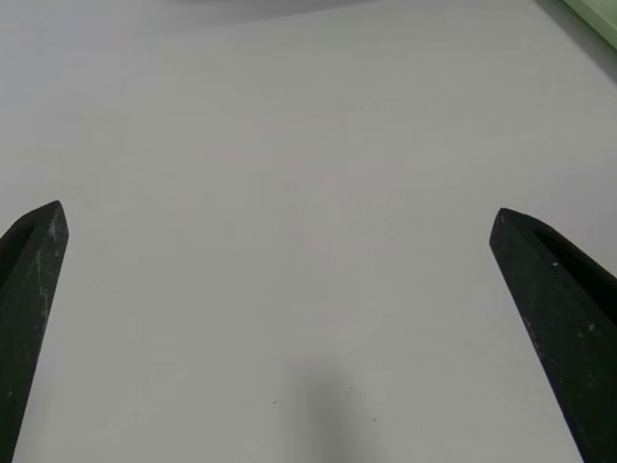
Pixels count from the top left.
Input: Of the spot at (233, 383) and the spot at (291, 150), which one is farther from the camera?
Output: The spot at (291, 150)
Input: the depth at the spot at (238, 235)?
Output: 10.1in
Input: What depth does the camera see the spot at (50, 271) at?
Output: 4.2in
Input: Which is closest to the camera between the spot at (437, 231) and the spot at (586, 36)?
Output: The spot at (437, 231)
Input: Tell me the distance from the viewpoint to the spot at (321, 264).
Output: 9.5in
